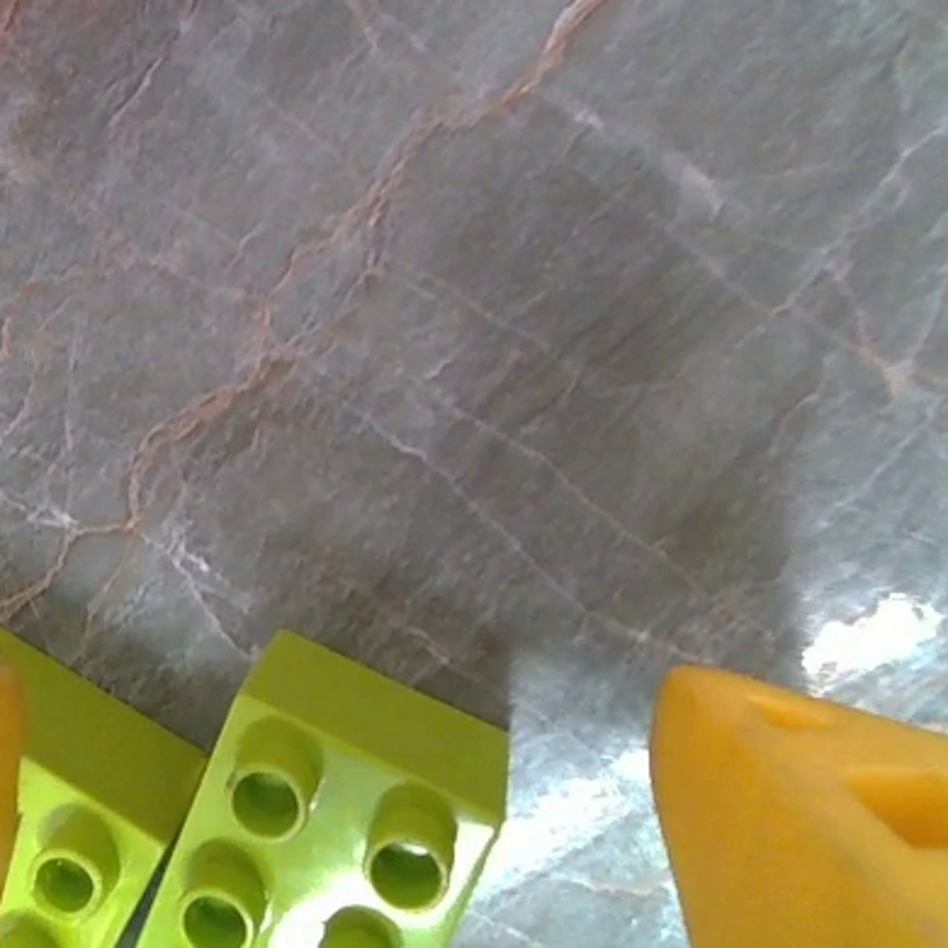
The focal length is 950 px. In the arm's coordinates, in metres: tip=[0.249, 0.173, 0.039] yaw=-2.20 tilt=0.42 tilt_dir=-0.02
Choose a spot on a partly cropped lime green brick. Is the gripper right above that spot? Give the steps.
Partly cropped lime green brick: at (341, 779)
Where the gripper would land: (391, 617)
Error right in the picture ≈ -0.002 m
Error up in the picture ≈ -0.011 m
Picture right, in the arm's axes = (cos(yaw), sin(yaw)) = (cos(-2.20), sin(-2.20)) = (-0.589, -0.808)
Picture up, in the arm's axes = (-sin(yaw), cos(yaw)) = (0.808, -0.589)
Move = error right · picture right + error up · picture up = -0.002 · (-0.589, -0.808) + (-0.011) · (0.808, -0.589) = (-0.008, 0.008) m
Target = tip + move = (0.249, 0.173) + (-0.008, 0.008) = (0.241, 0.181) m
Distance to move = √((-0.008)² + 0.008²) = 0.011 m
Lined up (within 0.02 m)? 0.011 < 0.02, so yes
